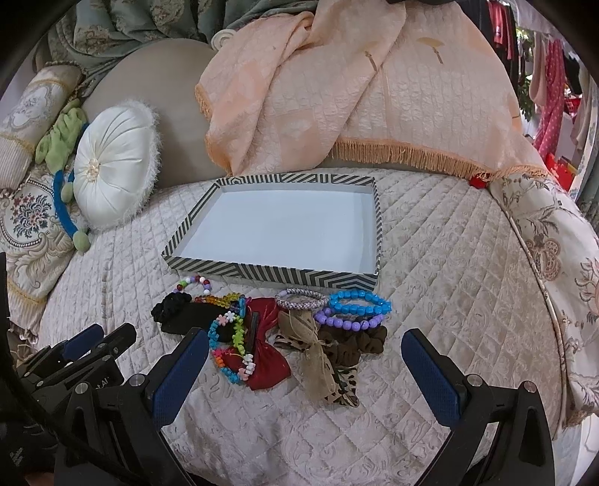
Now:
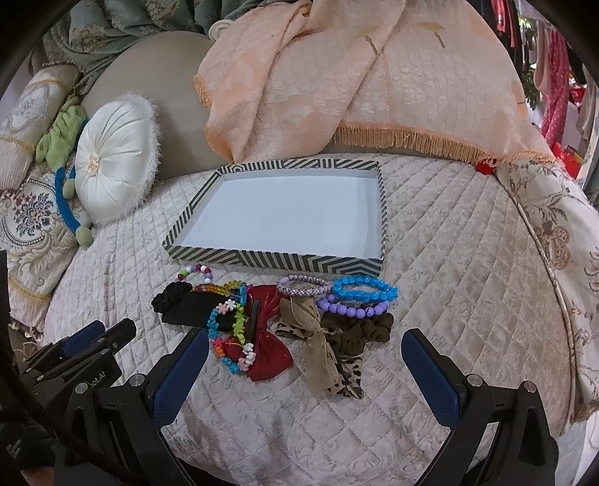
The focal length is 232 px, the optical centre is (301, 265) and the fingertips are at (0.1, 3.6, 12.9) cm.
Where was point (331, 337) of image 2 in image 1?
[328, 348]
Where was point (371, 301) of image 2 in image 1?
[366, 315]
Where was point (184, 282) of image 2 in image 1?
[184, 293]
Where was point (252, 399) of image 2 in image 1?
[252, 407]
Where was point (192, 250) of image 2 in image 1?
[191, 262]
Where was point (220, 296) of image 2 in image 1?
[220, 308]
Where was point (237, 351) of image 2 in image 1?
[237, 361]
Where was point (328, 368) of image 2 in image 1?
[326, 378]
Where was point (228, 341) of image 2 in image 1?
[228, 352]
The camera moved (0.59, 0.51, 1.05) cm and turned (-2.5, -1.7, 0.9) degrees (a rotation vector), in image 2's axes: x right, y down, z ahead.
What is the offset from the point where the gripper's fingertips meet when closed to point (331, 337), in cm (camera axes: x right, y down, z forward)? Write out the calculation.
In image 1: (328, 348)
Lens distortion: small
With the camera's turn undone = (328, 348) rotated by (2.5, 1.7, -0.9) degrees = (336, 337)
Disparity in x = 336 - 331 = 5 px, too small to triangulate
Depth ~ 20.6 cm
Right of the camera ~ 2.8 cm
Down from the camera ~ 6.6 cm
From the fingertips = (right, down, depth) - fingertips = (2.8, 6.6, 20.6) - (0.1, 3.6, 12.9) = (2.7, 3.0, 7.7) cm
Between the fingers? no
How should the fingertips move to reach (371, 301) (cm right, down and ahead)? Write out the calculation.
In image 1: (366, 315)
Lens distortion: small
With the camera's turn undone = (366, 315) rotated by (2.5, 1.7, -0.9) degrees = (374, 304)
Disparity in x = 374 - 371 = 3 px, too small to triangulate
Depth ~ 23.3 cm
Right of the camera ~ 7.3 cm
Down from the camera ~ 3.8 cm
From the fingertips = (right, down, depth) - fingertips = (7.3, 3.8, 23.3) - (0.1, 3.6, 12.9) = (7.2, 0.2, 10.4) cm
Between the fingers? no
